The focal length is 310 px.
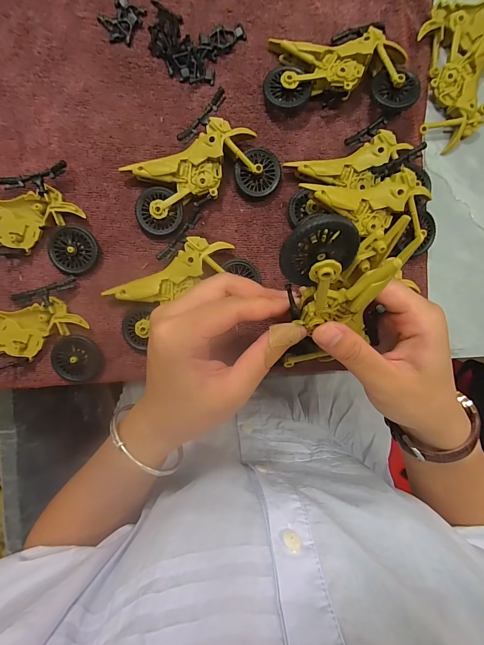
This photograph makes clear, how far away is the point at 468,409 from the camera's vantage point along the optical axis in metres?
0.216

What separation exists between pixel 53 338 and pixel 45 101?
186 millimetres

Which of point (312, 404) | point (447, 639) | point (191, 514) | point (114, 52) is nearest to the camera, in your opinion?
point (447, 639)

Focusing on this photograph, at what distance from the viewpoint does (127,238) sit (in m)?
0.258

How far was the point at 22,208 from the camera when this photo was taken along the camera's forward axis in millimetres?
241

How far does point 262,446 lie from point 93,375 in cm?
17.3

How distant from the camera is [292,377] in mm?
385

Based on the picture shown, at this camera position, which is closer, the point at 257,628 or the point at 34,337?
the point at 257,628

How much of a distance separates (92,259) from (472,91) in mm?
340

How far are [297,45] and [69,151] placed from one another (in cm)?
19.6

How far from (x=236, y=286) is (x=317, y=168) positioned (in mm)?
134

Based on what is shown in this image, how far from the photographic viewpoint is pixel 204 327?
0.533ft

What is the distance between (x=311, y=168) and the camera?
24.7 centimetres

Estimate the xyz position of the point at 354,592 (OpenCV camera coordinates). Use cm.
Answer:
(5.9, 14.2, 16.4)

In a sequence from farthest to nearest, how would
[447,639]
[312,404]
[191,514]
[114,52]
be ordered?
[312,404]
[114,52]
[191,514]
[447,639]

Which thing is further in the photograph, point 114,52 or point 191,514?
point 114,52

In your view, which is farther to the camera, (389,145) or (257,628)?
(389,145)

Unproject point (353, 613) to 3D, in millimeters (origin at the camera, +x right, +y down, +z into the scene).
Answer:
(56, 145, 156)

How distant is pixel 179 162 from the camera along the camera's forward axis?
0.240 m

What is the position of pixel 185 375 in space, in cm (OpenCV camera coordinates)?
(-3.0, 2.8, 16.6)

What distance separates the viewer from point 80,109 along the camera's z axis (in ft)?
0.812

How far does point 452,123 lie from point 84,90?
30.2 cm

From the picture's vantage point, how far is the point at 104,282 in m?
0.257
